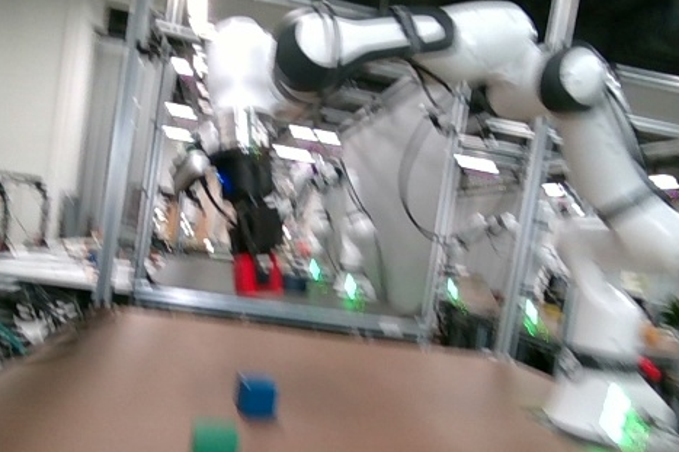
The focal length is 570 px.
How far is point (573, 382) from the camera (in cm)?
100.9
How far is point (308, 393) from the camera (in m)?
1.014
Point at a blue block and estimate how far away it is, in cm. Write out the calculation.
Pixel: (255, 397)
Edges: (236, 395), (275, 398)
Size in pixels = sqrt((275 - 236)^2 + (398 - 395)^2) = 39 px
Real size ≈ 5.9 cm
Distance = focal length * real size / size in pixels = 570 * 5.9 / 39 = 86.2 cm
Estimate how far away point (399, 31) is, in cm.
80.3
